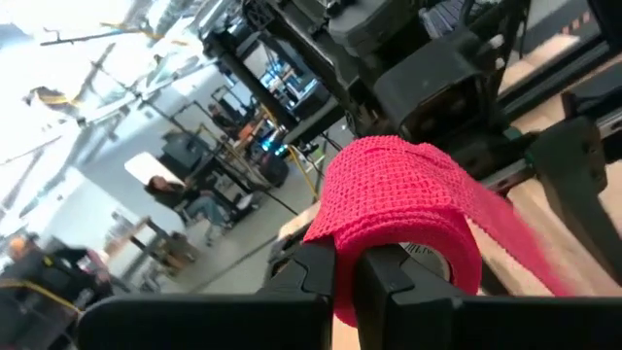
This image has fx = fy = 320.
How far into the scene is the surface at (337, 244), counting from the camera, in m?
0.082

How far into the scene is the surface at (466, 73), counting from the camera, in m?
0.159

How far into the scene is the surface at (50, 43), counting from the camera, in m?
3.201

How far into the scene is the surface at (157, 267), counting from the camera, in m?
4.099

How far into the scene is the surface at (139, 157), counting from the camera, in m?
4.246

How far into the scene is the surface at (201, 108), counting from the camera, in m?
4.488

